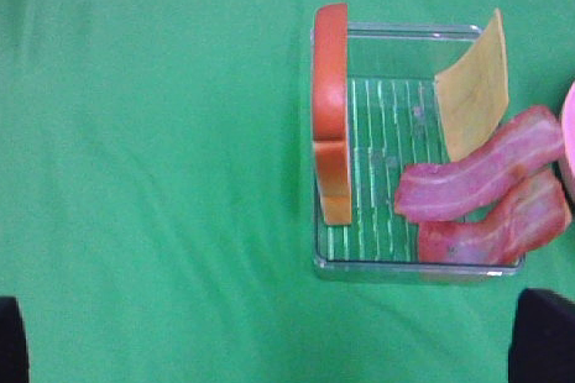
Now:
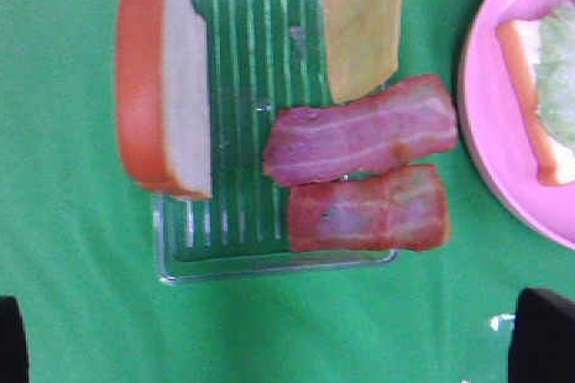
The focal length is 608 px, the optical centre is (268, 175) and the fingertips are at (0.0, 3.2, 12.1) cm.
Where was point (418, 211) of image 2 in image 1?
[539, 211]
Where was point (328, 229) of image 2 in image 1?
[454, 261]
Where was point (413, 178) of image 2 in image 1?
[532, 185]
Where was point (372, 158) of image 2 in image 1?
[491, 190]
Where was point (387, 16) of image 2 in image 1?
[496, 78]
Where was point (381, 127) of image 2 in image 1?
[497, 161]
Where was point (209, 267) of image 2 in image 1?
[351, 266]
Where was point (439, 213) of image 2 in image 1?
[558, 204]
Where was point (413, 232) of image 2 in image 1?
[536, 230]
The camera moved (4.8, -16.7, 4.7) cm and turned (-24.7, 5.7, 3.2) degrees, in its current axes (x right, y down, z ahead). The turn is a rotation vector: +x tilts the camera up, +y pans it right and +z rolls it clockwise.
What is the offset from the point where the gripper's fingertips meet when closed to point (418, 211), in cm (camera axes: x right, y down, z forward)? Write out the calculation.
Match in image 1: (539, 211)
Lens distortion: small
Corrected for the turn = (539, 211) rotated by (24.7, -5.7, -3.2) degrees = (480, -73)
Disparity in y = -73 - 211 = -284 px
Pixels from centre = -73 - 175 = -248 px
Depth = (focal length * move down - pixels from centre * move ahead) / disparity = (608 * (-16.7) - (-248) * 4.7) / (-284) = (-10153.6 - (-1165.6)) / (-284) = -8988 / (-284) = 31.6 cm
Right of the camera = (x - centre x) * depth / focal length = (418 - 268) * 31.6 / 608 = 7.8 cm
Down from the camera = (y - centre y) * depth / focal length = (211 - 175) * 31.6 / 608 = 1.9 cm
From the fingertips = (right, down, depth) - fingertips = (7.8, 1.9, 31.6) - (0.0, 3.2, 12.1) = (7.8, -1.3, 19.5) cm
If I closed now, would that point be between the fingertips? no
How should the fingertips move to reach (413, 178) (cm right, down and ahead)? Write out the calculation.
Match in image 1: (532, 185)
Lens distortion: small
Corrected for the turn = (532, 185) rotated by (24.7, -5.7, -3.2) degrees = (476, -102)
Disparity in y = -102 - 178 = -280 px
Pixels from centre = -102 - 175 = -277 px
Depth = (focal length * move down - pixels from centre * move ahead) / disparity = (608 * (-16.7) - (-277) * 4.7) / (-280) = (-10153.6 - (-1301.9)) / (-280) = -8851.7 / (-280) = 31.6 cm
Right of the camera = (x - centre x) * depth / focal length = (413 - 268) * 31.6 / 608 = 7.5 cm
Down from the camera = (y - centre y) * depth / focal length = (178 - 175) * 31.6 / 608 = 0.2 cm
From the fingertips = (right, down, depth) - fingertips = (7.5, 0.2, 31.6) - (0.0, 3.2, 12.1) = (7.5, -3.0, 19.5) cm
If I closed now, would that point be between the fingertips? no
